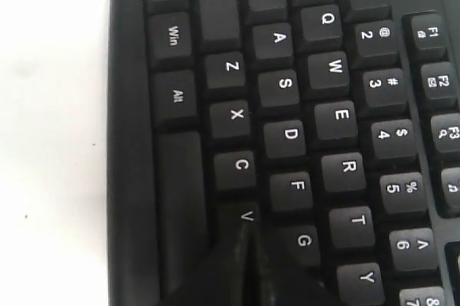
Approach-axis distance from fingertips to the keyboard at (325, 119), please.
0.033 m
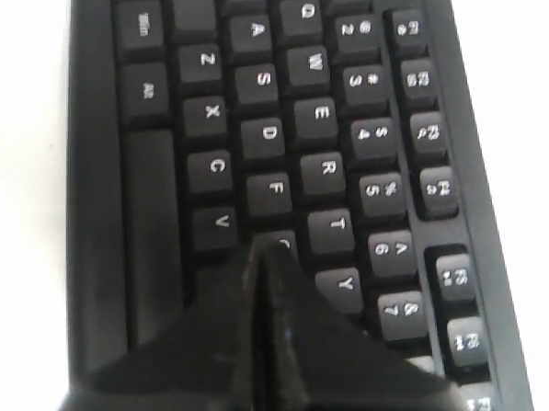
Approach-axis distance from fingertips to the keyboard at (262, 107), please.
0.055 m
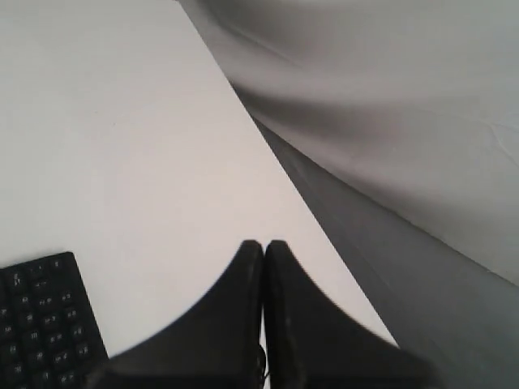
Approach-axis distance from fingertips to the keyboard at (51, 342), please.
0.207 m
